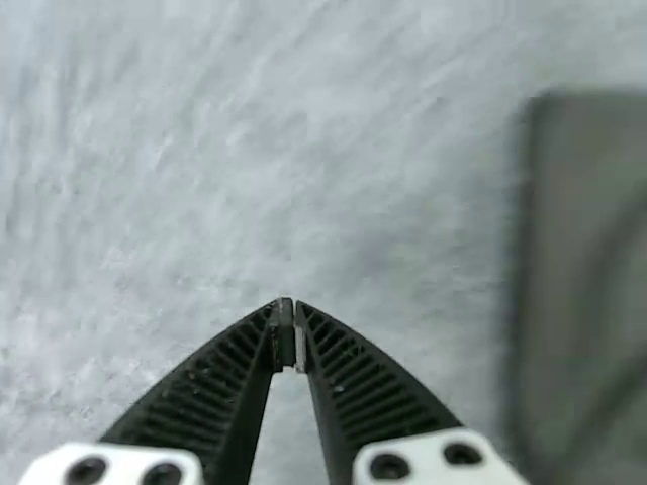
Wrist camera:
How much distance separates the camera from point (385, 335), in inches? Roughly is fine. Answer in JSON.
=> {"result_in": 7}
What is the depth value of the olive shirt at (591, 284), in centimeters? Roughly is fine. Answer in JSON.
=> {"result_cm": 19}
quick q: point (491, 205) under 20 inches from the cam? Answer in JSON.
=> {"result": true}
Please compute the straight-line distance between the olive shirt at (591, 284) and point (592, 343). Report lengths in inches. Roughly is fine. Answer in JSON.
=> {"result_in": 1}
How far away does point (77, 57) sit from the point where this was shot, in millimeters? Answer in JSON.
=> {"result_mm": 180}
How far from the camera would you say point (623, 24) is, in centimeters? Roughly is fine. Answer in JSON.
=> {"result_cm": 18}
